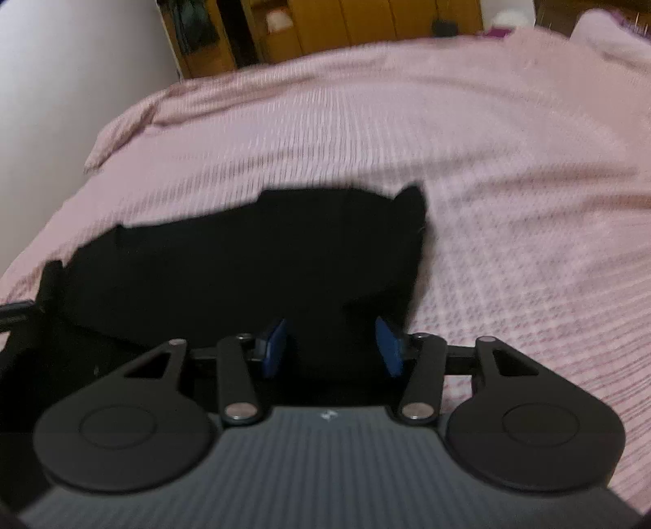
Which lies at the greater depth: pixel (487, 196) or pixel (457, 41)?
pixel (457, 41)

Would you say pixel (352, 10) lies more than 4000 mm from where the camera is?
no

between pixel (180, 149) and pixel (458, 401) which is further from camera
pixel (180, 149)

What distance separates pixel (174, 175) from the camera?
426 mm

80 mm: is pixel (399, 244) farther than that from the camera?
yes

